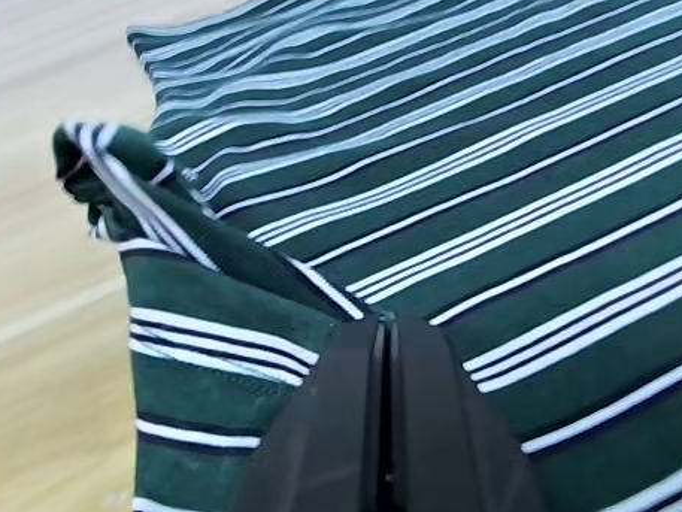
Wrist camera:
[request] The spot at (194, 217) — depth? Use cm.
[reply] Around 14.3 cm.
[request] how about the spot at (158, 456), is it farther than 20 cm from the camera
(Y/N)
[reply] N.
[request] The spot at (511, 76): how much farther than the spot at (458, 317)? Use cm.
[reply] Around 8.0 cm.
